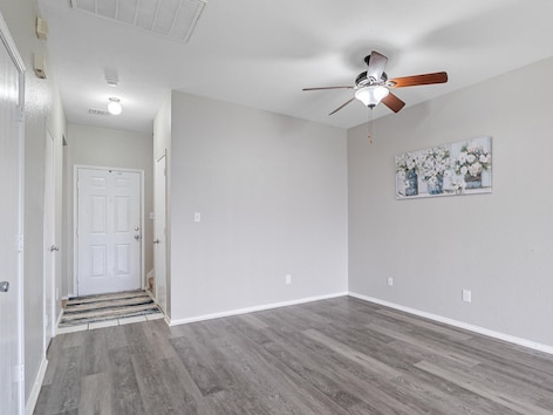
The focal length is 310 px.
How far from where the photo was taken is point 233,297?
4.10 meters

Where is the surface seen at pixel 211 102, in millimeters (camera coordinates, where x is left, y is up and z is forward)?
(807, 1317, 4069)

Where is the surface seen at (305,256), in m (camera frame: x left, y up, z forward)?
(-0.45, -0.75, 4.73)

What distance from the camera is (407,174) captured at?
409 cm

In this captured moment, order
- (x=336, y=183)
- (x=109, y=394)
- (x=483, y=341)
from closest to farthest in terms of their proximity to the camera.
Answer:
(x=109, y=394)
(x=483, y=341)
(x=336, y=183)

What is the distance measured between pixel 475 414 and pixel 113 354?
117 inches

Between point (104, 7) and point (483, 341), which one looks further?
point (483, 341)

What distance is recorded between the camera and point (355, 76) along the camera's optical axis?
3402mm

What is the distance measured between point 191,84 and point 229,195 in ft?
4.48

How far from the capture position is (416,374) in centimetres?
239

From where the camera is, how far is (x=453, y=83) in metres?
3.41

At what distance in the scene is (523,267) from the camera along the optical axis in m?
2.93

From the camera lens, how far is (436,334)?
3.21m

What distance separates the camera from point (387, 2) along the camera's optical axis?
2.25 m

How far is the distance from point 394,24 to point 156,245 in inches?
153

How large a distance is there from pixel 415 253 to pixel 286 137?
2.42 meters

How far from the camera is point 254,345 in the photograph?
10.0 ft

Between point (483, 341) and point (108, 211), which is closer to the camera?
point (483, 341)

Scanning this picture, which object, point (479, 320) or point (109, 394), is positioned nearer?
point (109, 394)

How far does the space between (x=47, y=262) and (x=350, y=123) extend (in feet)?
14.0

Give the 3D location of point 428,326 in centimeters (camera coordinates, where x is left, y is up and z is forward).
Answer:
(-176, -138, 347)

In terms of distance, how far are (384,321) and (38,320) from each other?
3.39 metres

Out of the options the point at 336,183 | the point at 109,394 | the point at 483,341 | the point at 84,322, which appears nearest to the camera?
the point at 109,394
